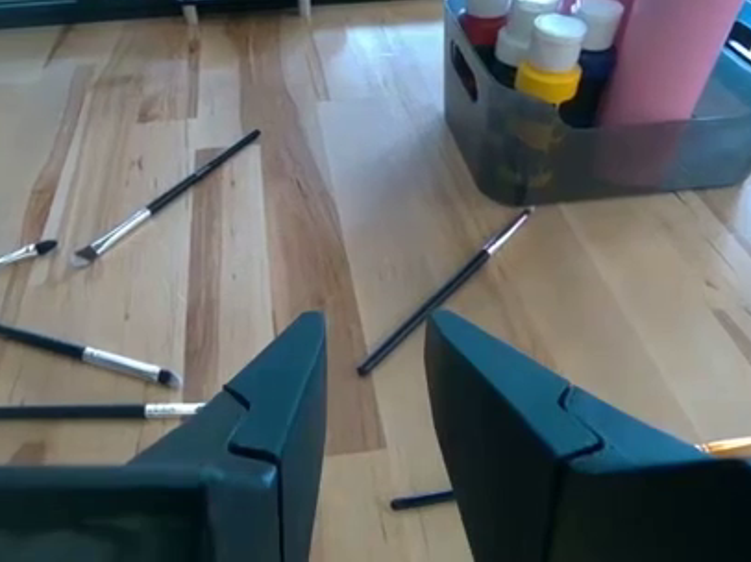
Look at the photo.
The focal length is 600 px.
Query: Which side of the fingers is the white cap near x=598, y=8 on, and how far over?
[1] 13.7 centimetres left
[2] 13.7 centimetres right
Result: 2
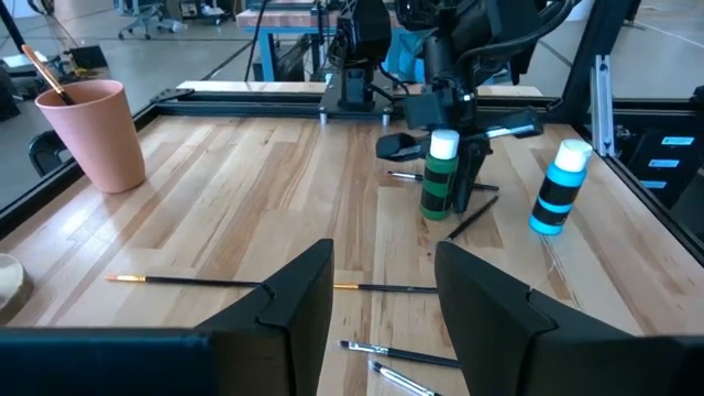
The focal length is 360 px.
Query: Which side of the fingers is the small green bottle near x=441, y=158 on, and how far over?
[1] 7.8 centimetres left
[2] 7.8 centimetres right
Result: 2
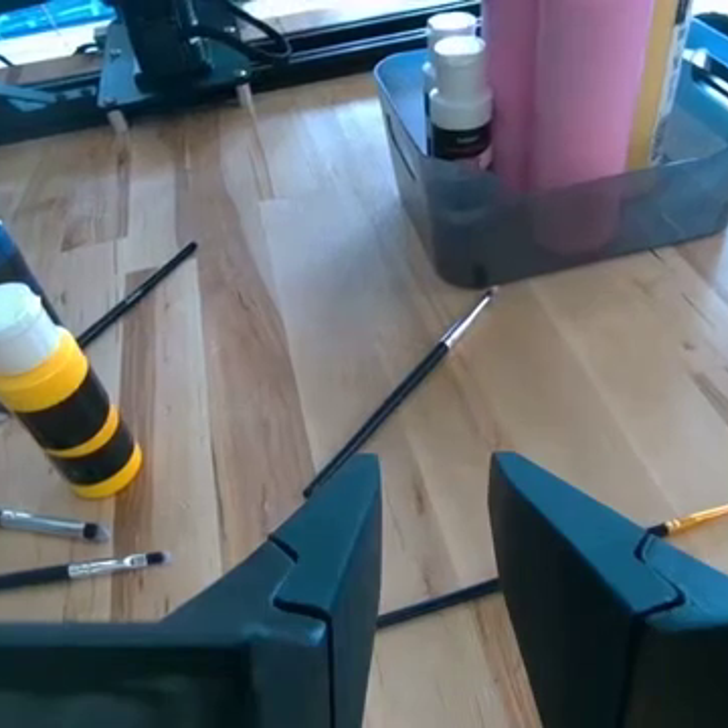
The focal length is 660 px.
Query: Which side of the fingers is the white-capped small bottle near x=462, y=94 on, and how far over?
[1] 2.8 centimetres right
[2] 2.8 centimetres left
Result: 1
